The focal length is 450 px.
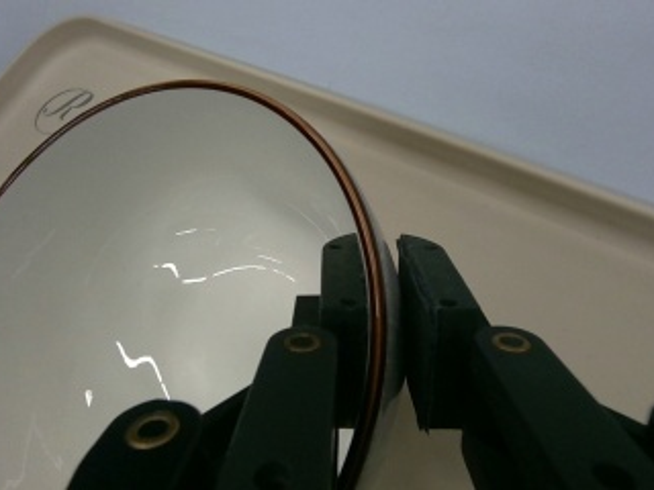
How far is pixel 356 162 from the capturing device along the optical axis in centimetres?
16.6

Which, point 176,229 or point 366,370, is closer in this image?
point 366,370

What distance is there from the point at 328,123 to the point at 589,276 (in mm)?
107

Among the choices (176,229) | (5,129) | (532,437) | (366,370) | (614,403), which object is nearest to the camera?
(532,437)

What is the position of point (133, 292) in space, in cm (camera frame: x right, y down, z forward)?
(-7.1, 1.8, 16.7)

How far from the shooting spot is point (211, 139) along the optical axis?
0.418 feet

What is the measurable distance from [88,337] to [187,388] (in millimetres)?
41

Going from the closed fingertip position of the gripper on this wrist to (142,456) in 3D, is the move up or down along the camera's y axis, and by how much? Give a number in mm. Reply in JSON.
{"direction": "down", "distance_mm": 18}

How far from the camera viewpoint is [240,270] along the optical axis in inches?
6.28

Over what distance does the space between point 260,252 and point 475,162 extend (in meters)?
0.08

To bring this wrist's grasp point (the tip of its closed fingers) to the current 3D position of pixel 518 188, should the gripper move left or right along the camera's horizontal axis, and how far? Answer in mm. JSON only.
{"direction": "right", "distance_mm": 49}

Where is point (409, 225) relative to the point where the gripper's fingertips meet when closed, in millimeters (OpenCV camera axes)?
(16, -13, 38)

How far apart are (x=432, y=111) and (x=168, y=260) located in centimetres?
11.3

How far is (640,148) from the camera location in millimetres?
137

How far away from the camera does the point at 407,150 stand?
0.519 feet

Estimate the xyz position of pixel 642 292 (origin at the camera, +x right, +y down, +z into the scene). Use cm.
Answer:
(8.8, 1.3, 12.0)

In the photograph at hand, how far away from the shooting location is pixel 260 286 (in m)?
0.15

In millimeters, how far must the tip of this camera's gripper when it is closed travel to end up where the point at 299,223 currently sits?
38

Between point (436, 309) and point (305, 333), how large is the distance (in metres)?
0.02

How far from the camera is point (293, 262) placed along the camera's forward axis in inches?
5.82

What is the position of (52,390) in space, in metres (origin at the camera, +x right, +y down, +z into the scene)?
(-0.094, 0.050, 0.154)

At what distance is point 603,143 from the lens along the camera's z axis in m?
0.14

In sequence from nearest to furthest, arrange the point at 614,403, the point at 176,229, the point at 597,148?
the point at 614,403, the point at 597,148, the point at 176,229

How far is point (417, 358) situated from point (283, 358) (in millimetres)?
27

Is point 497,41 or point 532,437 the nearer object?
point 532,437

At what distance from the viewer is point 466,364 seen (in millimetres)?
73

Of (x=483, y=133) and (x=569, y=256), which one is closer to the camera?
(x=569, y=256)
